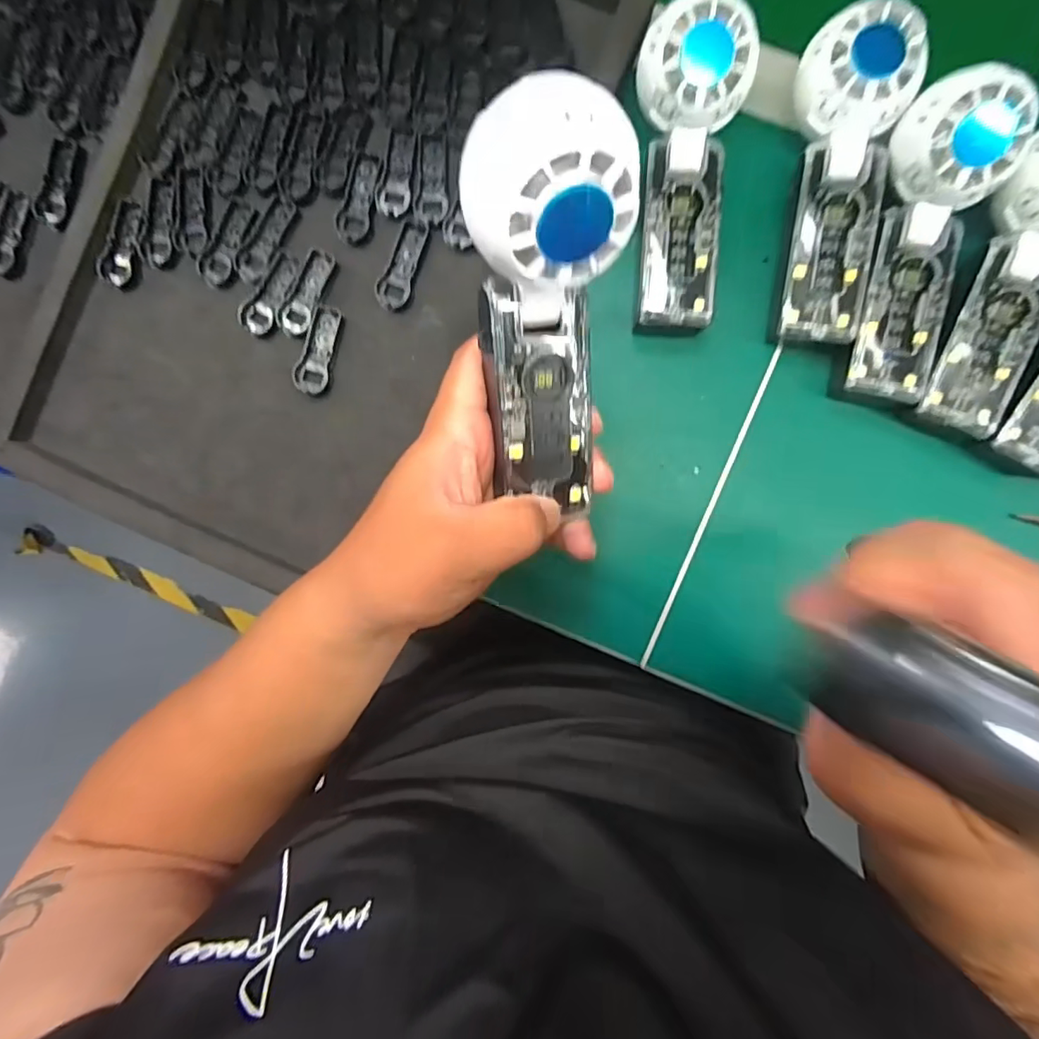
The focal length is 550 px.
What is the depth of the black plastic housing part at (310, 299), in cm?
34.9
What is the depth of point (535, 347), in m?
0.207
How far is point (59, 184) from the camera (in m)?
0.355
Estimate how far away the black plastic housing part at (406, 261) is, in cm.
34.6
